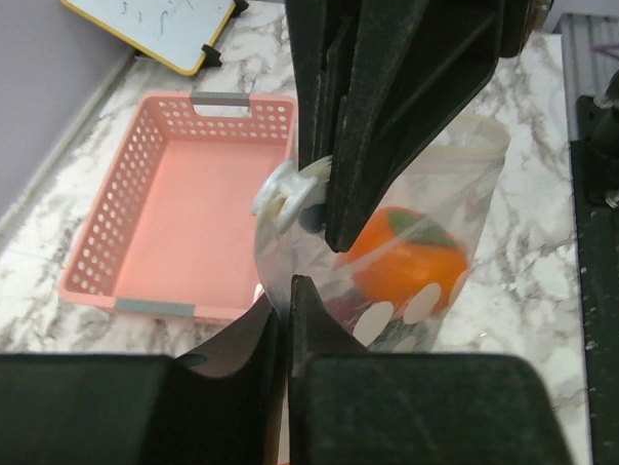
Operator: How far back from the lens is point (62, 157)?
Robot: 0.59 meters
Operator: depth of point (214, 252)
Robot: 0.50 meters
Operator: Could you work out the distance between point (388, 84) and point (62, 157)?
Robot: 0.63 meters
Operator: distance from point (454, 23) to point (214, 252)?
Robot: 0.43 meters
